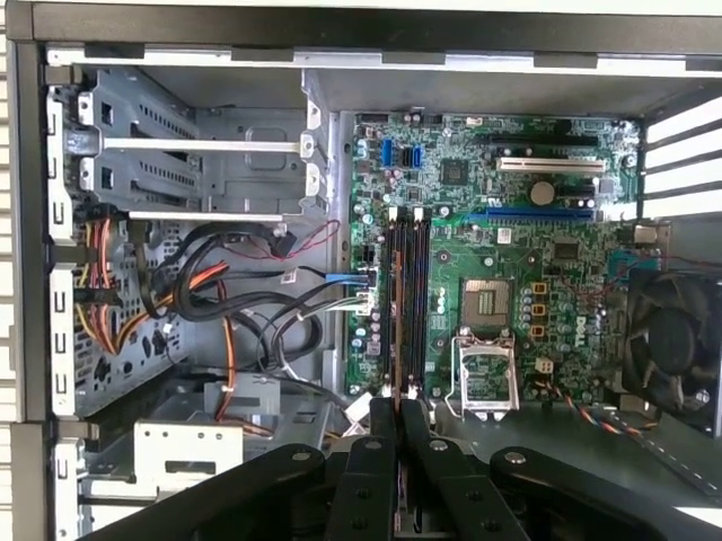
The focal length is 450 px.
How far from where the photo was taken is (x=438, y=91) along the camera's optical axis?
1.048 feet

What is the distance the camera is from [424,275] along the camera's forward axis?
375 mm

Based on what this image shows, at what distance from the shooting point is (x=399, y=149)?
14.62 inches

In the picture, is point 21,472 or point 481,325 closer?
point 21,472

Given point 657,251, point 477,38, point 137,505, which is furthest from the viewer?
point 657,251

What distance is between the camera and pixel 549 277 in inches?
15.05

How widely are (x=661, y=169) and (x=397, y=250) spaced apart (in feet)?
0.72

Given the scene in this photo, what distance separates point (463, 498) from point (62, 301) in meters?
0.23

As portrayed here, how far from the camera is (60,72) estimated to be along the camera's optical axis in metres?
0.22

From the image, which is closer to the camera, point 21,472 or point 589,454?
point 21,472

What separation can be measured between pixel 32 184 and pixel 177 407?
0.19 metres

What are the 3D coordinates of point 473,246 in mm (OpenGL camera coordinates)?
(95, 25, -379)

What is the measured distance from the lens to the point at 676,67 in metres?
0.22

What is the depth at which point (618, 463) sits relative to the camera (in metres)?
0.29

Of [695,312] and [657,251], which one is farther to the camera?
[657,251]

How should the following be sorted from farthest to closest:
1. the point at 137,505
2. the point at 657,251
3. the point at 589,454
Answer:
the point at 657,251, the point at 589,454, the point at 137,505

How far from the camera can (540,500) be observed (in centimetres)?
9.9

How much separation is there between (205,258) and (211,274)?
43 mm

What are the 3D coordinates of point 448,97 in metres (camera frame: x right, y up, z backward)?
(0.064, 0.132, -0.330)

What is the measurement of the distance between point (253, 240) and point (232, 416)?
14.4cm

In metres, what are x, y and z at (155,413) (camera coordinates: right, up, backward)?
(-0.148, -0.099, -0.318)

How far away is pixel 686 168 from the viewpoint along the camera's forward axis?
32.1 cm

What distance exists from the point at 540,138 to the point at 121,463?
38.2cm
